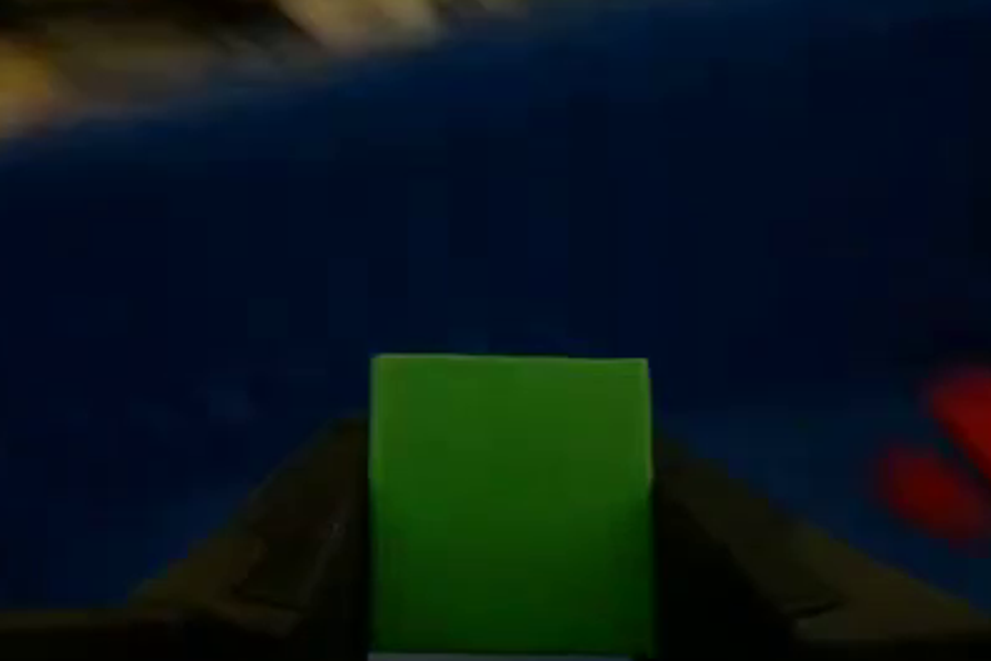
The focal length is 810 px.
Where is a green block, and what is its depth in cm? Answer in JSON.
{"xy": [511, 436], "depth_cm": 8.7}
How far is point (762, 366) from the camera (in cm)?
32.9
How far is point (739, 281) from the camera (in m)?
0.290
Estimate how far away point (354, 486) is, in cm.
8.3
